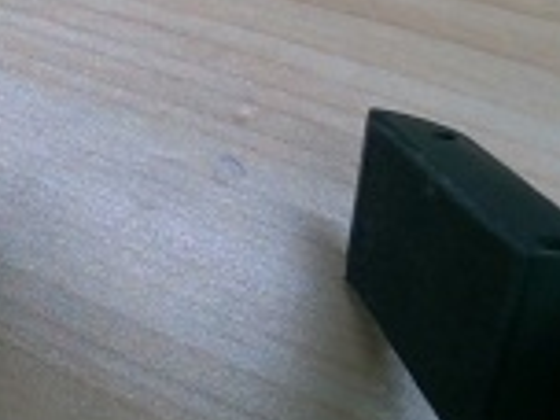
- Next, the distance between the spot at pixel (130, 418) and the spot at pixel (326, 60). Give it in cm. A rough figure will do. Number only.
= 6
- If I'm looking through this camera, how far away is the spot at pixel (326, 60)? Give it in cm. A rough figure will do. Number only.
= 13
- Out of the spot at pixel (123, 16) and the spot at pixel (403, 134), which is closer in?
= spot at pixel (403, 134)
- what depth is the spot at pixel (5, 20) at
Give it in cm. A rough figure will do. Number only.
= 12
